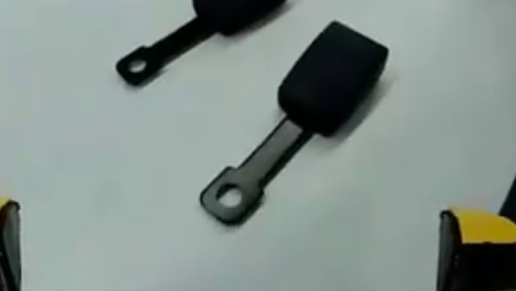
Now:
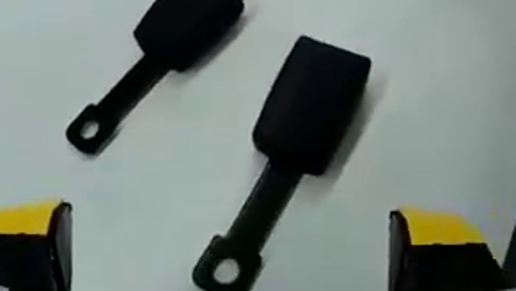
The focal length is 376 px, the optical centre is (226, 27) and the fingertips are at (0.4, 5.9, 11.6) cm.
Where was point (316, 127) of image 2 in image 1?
[332, 97]
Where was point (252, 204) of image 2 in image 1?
[265, 148]
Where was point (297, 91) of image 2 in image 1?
[321, 63]
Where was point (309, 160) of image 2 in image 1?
[321, 123]
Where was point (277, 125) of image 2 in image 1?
[299, 88]
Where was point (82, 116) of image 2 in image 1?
[133, 54]
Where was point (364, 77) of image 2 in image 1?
[381, 63]
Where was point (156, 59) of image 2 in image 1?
[207, 22]
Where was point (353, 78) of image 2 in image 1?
[372, 62]
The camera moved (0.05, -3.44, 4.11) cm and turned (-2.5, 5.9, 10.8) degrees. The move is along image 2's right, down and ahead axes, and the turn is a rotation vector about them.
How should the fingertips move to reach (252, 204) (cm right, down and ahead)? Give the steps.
In image 1: (265, 148)
Lens distortion: too large to triangulate
Depth by eye ≈ 18.9 cm
Right of the camera ≈ 1.4 cm
Down from the camera ≈ 9.7 cm
From the fingertips = (right, down, depth) − fingertips = (1.4, 9.7, 18.9) − (0.4, 5.9, 11.6) = (1.0, 3.8, 7.3) cm
If I closed now, would that point be between the fingertips? no
